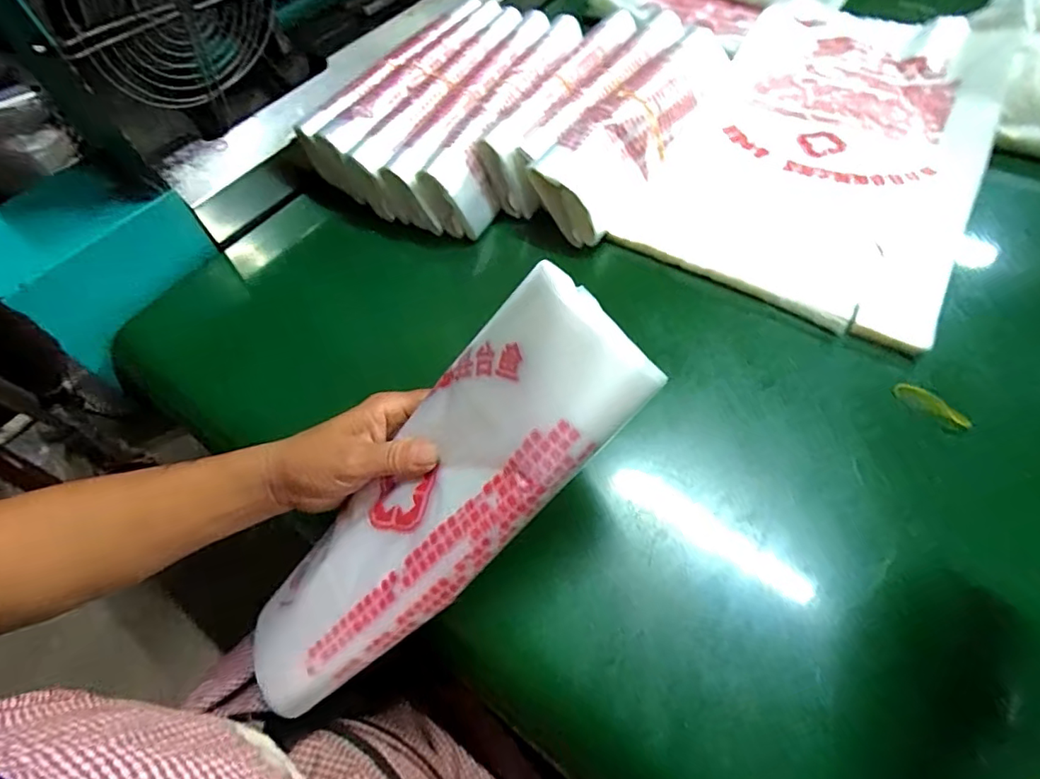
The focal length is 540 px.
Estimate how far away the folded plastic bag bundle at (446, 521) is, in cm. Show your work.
Edges: (610, 316), (255, 679)
Physical size: about 29.2 cm
Size in the image = sqrt((610 - 255)^2 + (679 - 316)^2) = 508 px
Distance from the camera = focal length * physical size / size in the image = 540 * 29.2 / 508 = 31.0 cm
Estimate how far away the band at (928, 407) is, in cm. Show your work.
Edges: (895, 385), (970, 428)
Physical size: about 6.9 cm
Size in the image = sqrt((970 - 895)^2 + (428 - 385)^2) = 86 px
Distance from the camera = focal length * physical size / size in the image = 540 * 6.9 / 86 = 43.3 cm
